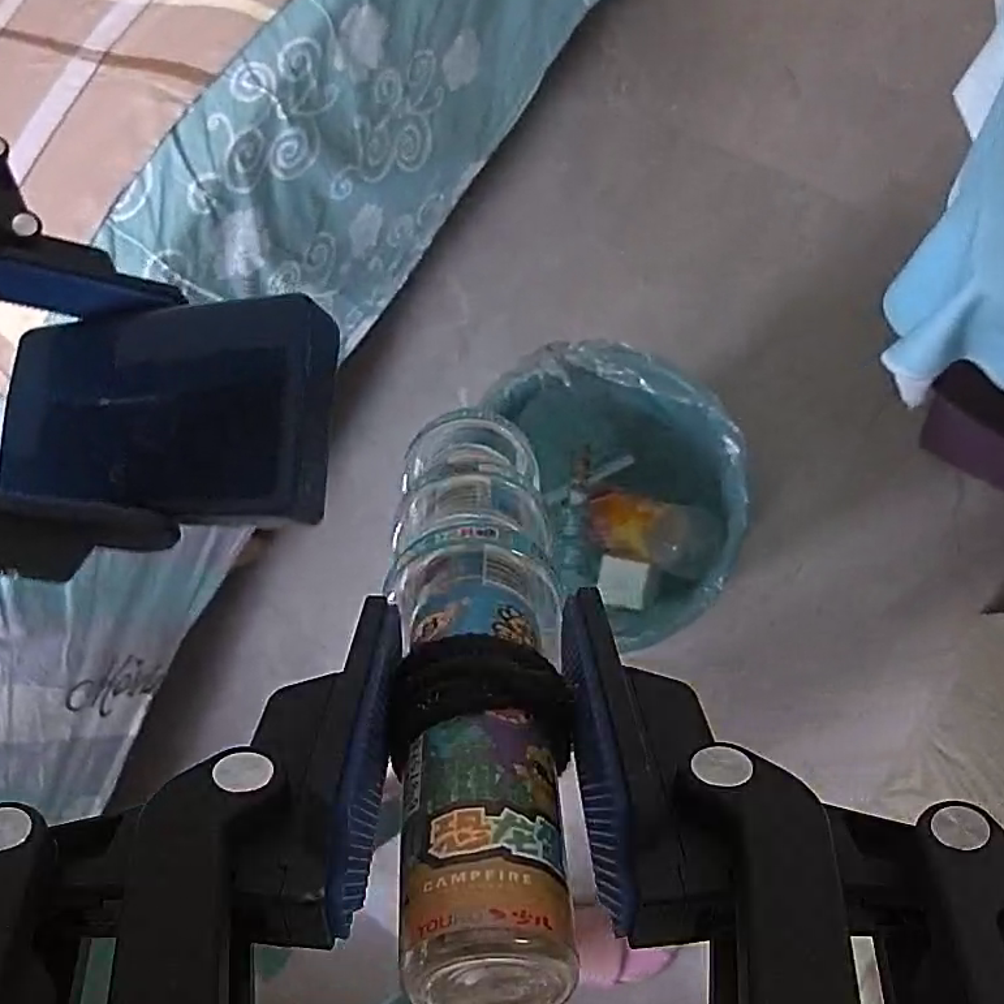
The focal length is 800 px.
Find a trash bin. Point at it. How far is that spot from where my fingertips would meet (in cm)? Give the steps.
Where the fingertips would meet: pixel (487, 648), depth ≈ 12.9 cm
Trash bin: pixel (634, 474), depth ≈ 78.5 cm
Ahead = object depth - fingertip depth = 78.5 - 12.9 = 65.6 cm
Right of the fingertips ≈ 15.2 cm
Down from the fingertips ≈ 1.0 cm
Total distance = √(ahead² + right² + down²) = √(65.6² + 15.2² + 1.0²) = 67.3 cm
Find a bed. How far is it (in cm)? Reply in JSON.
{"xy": [211, 5], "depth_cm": 63.6}
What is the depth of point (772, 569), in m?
0.79
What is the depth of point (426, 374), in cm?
97.2
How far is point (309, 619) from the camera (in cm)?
95.9
